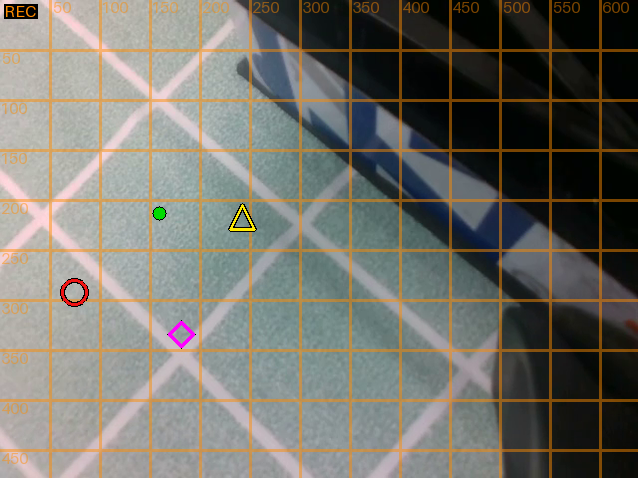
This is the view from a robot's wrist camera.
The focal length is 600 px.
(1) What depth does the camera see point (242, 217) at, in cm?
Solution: About 15.6 centimetres.
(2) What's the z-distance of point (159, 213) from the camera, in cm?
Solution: About 15.9 centimetres.
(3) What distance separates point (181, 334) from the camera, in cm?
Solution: About 15.1 centimetres.
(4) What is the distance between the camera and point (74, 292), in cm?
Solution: About 15.7 centimetres.
